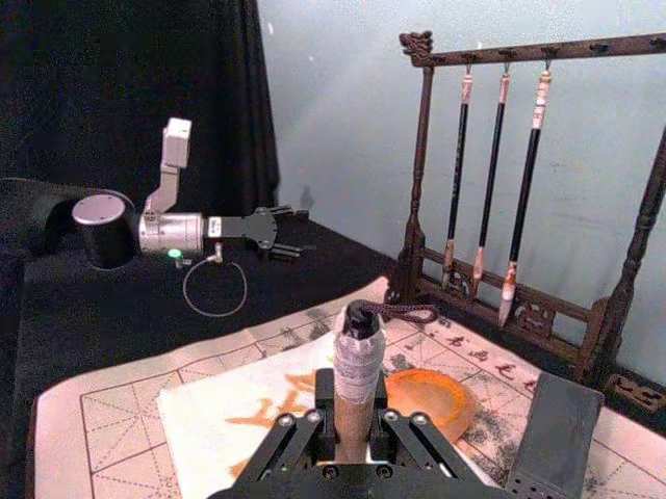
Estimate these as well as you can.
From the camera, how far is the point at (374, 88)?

Around 74.7cm

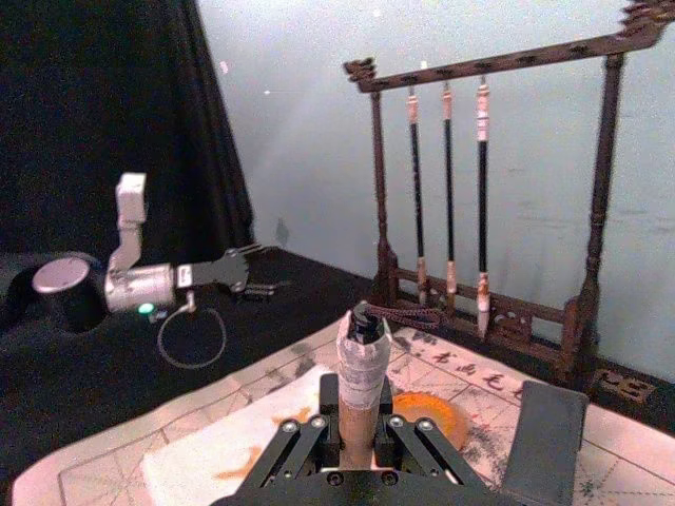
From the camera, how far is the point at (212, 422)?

Around 47.4cm

